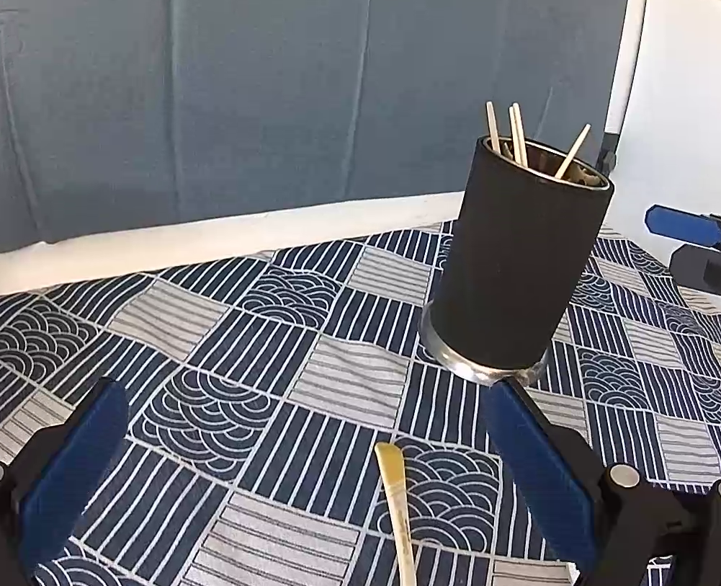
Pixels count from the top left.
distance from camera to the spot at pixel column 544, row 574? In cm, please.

20.0 cm.

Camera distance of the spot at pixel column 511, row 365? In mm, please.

325 mm.

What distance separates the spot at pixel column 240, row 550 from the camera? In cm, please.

19.3 cm.

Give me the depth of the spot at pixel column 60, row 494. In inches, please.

2.6 in.

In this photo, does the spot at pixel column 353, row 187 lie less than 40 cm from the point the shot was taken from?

Nope.

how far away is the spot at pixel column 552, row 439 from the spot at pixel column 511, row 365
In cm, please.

25.0 cm.

